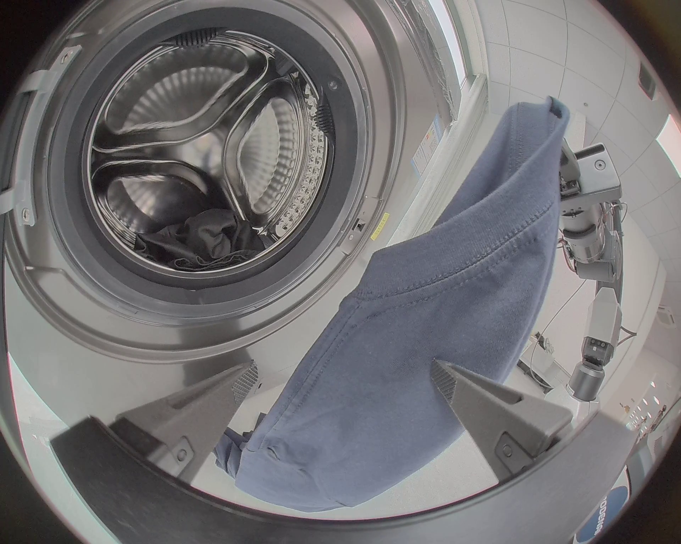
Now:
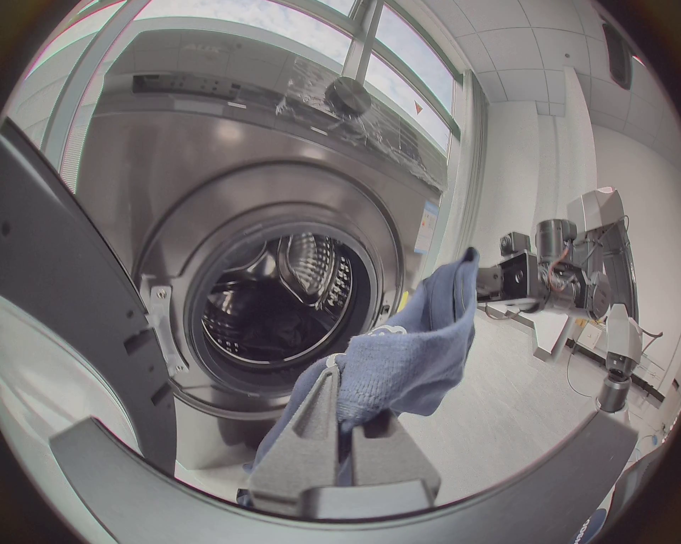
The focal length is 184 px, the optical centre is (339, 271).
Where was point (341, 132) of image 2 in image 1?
out of view
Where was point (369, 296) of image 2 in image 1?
[346, 191]
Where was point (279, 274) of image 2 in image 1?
[224, 170]
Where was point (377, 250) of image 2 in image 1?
[375, 128]
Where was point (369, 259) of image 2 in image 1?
[365, 127]
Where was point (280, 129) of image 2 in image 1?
out of view
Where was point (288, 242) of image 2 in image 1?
[247, 131]
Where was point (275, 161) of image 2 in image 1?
out of view
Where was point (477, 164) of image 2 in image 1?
[458, 158]
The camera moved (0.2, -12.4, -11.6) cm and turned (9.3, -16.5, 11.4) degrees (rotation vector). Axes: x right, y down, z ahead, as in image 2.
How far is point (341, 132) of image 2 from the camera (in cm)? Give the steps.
Same point in image 1: out of view, so can't triangulate
Depth by eye ≈ 19.8 cm
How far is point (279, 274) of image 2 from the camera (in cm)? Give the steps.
Same point in image 1: (224, 170)
Lens distortion: too large to triangulate
Depth by eye ≈ 52.7 cm
